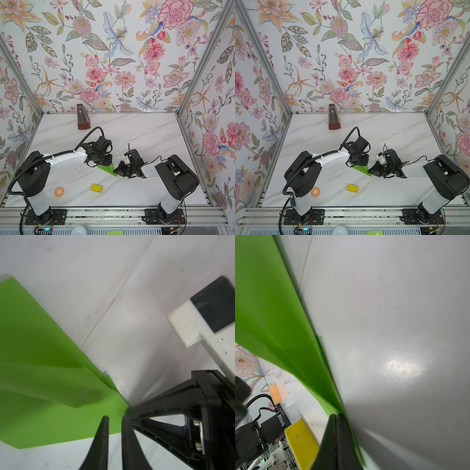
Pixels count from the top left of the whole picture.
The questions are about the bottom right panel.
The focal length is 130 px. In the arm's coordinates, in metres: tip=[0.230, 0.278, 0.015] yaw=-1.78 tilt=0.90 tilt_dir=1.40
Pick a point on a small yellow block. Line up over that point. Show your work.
Small yellow block: at (301, 442)
Spot straight below the gripper: (340, 416)
Error right in the picture ≈ -0.061 m
Error up in the picture ≈ -0.108 m
Picture right, in the arm's axes = (cos(yaw), sin(yaw)) = (cos(-1.78), sin(-1.78)) = (-0.208, -0.978)
Picture up, in the arm's axes = (-sin(yaw), cos(yaw)) = (0.978, -0.208)
Move = error right · picture right + error up · picture up = -0.061 · (-0.208, -0.978) + (-0.108) · (0.978, -0.208) = (-0.093, 0.082) m
New position = tip + move = (0.230, 0.278) + (-0.093, 0.082) = (0.137, 0.360) m
Length of the move = √((-0.093)² + 0.082²) = 0.124 m
Lined up already (within 0.02 m)? 0.124 ≥ 0.02, so no
